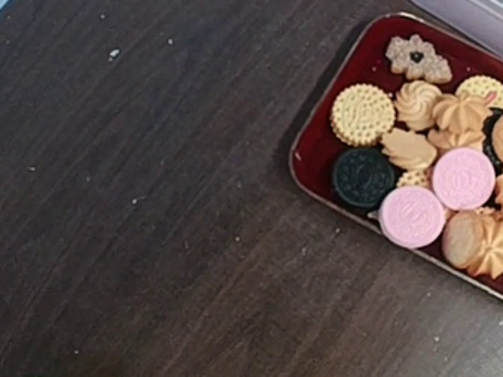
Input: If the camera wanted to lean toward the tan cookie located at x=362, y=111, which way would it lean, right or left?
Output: right
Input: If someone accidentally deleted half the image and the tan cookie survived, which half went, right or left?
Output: left
